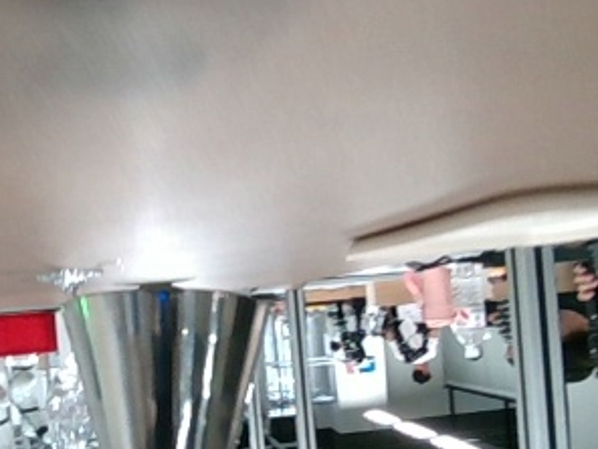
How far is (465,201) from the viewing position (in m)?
0.479

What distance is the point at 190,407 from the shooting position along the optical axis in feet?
0.417

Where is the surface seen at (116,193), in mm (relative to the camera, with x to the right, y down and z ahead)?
(-78, -13, 333)

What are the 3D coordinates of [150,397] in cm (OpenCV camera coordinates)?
(-2.5, 2.8, 12.6)

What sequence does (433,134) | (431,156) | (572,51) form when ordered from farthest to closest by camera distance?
(431,156) → (433,134) → (572,51)

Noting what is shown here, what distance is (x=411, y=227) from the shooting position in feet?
1.917

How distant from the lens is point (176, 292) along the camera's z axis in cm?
12.5

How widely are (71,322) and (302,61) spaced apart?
0.081 metres

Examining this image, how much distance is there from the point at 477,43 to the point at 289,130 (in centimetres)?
7.8

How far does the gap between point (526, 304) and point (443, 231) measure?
42.7 cm

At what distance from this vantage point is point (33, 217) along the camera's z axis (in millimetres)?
378

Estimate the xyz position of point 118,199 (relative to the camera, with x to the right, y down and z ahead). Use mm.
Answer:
(-81, -11, 347)

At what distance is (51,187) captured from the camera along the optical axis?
0.300 meters

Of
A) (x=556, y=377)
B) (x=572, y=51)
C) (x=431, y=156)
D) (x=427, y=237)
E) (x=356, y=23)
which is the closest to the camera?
(x=356, y=23)

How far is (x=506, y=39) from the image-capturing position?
0.180m

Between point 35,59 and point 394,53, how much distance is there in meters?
0.078

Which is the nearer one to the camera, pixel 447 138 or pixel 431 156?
pixel 447 138

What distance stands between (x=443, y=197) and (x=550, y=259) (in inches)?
20.07

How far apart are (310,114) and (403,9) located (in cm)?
7.6

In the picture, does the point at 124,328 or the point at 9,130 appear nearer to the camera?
the point at 124,328

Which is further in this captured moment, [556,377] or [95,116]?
[556,377]

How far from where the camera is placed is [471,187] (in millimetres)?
419

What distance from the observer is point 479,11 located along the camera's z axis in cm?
16.1
